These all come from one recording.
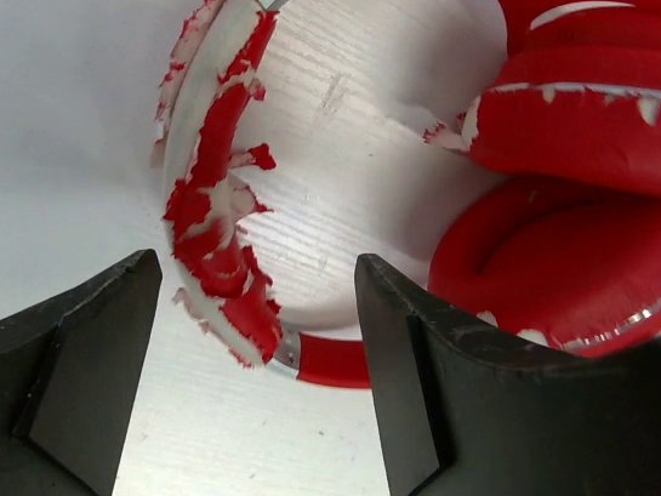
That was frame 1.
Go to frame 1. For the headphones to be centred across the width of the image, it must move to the left.
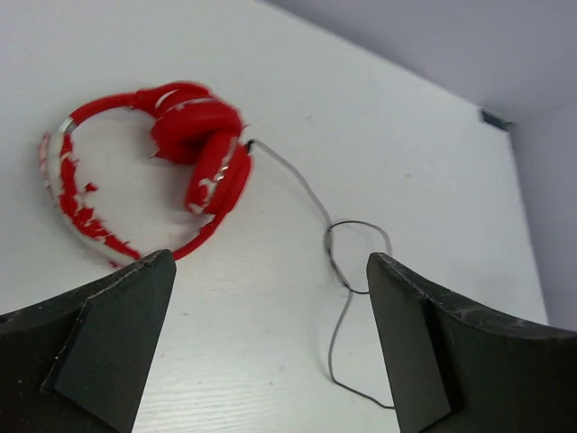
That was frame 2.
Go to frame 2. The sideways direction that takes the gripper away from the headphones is right.
